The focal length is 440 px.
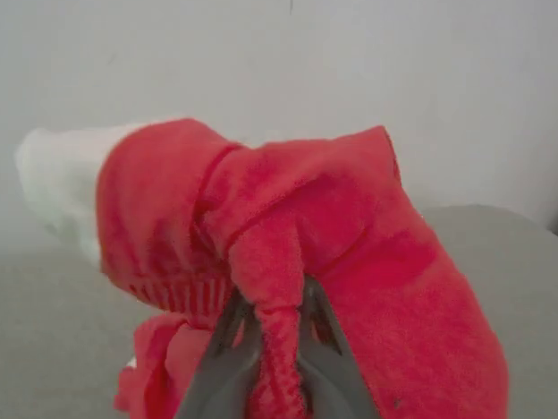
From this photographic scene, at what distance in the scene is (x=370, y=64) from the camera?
0.541m

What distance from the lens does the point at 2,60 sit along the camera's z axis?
0.371 meters

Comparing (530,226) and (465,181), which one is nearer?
(530,226)

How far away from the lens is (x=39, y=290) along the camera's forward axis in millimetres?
311

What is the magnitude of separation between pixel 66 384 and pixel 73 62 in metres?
0.280

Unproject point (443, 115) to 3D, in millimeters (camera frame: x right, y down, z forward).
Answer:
(246, -141, 655)

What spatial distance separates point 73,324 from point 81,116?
221mm

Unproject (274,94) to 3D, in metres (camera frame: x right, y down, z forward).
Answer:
(-0.004, -0.131, 0.508)

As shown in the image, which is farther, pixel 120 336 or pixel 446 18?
pixel 446 18

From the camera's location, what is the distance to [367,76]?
550 mm

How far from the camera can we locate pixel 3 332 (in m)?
0.271

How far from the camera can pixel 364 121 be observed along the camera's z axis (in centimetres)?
59.1

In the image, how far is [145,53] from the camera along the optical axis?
0.418 m

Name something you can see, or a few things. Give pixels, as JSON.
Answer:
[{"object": "garment", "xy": [410, 344]}]

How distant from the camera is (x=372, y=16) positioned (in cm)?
50.4

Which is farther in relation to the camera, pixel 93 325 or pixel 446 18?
pixel 446 18

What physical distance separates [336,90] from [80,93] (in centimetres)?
28.6

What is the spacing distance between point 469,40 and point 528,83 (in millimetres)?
182
